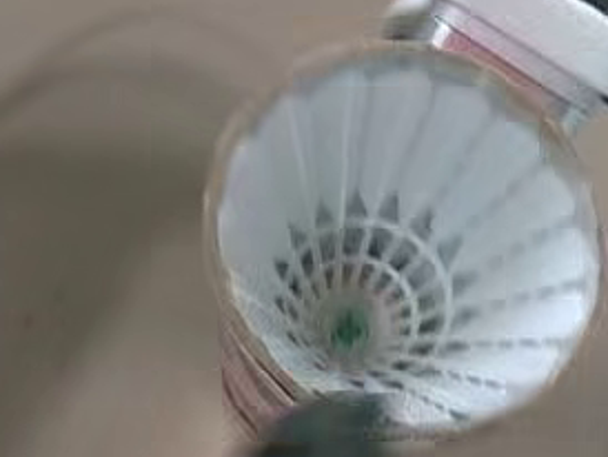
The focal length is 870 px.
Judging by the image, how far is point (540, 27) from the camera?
0.201 meters

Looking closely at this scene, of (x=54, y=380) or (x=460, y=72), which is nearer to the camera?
(x=460, y=72)

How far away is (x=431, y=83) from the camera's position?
187 mm

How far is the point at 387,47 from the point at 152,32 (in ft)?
0.682

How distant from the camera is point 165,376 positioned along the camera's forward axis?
0.274 metres

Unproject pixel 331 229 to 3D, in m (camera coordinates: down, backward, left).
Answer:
(0.000, -0.207, -0.007)

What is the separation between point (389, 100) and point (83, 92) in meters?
0.178

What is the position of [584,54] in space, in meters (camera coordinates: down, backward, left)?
(-0.040, -0.200, -0.065)

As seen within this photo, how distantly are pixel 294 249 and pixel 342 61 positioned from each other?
44 millimetres

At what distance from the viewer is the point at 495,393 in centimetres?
19.3

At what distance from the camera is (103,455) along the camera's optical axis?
0.828 ft

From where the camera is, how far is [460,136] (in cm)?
19.4

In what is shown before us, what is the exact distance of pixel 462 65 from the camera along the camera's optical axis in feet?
0.602

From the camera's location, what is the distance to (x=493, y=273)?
0.203m

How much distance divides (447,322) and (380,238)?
2.6cm

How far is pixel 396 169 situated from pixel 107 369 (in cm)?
11.8

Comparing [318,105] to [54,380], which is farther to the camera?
[54,380]

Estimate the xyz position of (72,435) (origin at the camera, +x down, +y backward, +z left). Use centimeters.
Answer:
(5.9, -25.3, 6.5)

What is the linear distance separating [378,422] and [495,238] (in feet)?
0.412

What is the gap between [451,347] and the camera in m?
0.210
